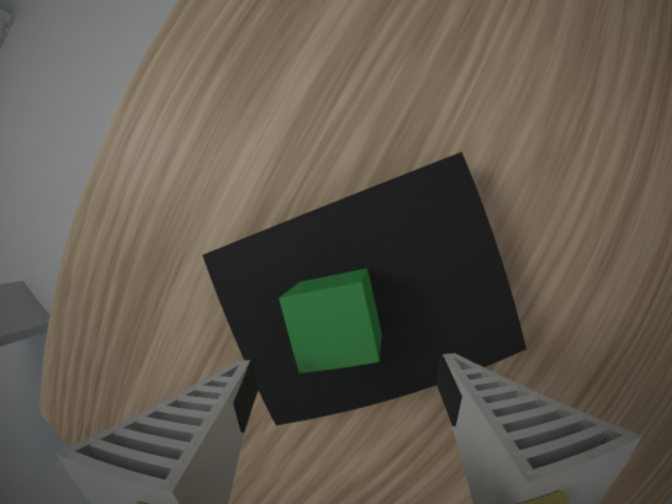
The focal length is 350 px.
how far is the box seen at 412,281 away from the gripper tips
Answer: It's 56 mm.
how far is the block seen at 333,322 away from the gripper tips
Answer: It's 21 mm.
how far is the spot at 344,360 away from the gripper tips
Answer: It's 12 mm.
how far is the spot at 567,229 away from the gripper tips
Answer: It's 146 mm.
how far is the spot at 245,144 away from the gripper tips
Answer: It's 139 mm.
